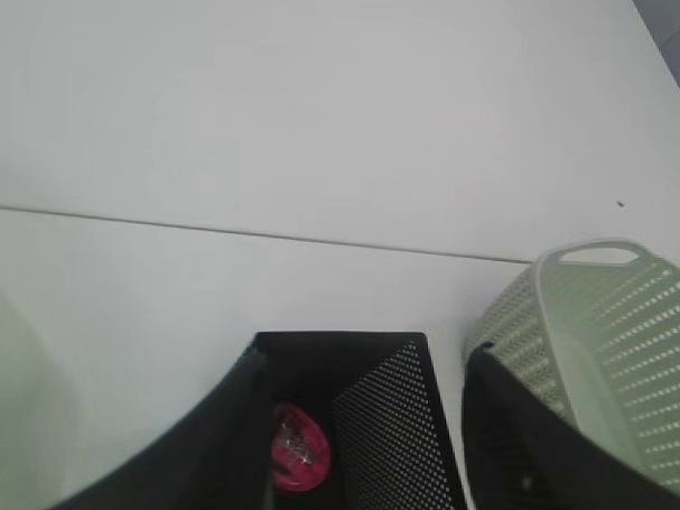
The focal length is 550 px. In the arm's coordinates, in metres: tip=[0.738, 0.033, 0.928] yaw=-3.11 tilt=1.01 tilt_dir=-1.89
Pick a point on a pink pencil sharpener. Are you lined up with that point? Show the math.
Pink pencil sharpener: pixel (300, 448)
Where the gripper would land if lowered straight down: (180, 494)
Offset right in the picture ~ 0.050 m
Offset up in the picture ~ 0.021 m
Picture right, in the arm's axes = (cos(yaw), sin(yaw)) = (cos(-3.11), sin(-3.11)) = (-1.000, -0.032)
Picture up, in the arm's axes = (-sin(yaw), cos(yaw)) = (0.032, -1.000)
Move = offset right * picture right + offset up * picture up = 0.050 * (-1.000, -0.032) + 0.021 * (0.032, -1.000) = (-0.049, -0.023) m
New position = tip + move = (0.738, 0.033) + (-0.049, -0.023) = (0.689, 0.010) m
Length of the move = sqrt((-0.049)**2 + (-0.023)**2) = 0.054 m
Lined up (within 0.02 m)? 0.054 >= 0.02, so no
